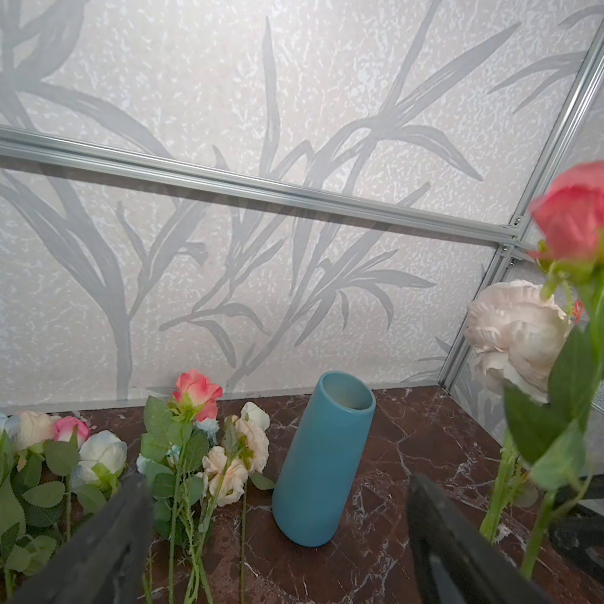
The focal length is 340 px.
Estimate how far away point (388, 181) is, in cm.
63.8
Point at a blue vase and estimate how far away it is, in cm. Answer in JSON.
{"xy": [321, 464], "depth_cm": 40.8}
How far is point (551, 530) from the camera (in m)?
0.174
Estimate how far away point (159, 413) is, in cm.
51.2
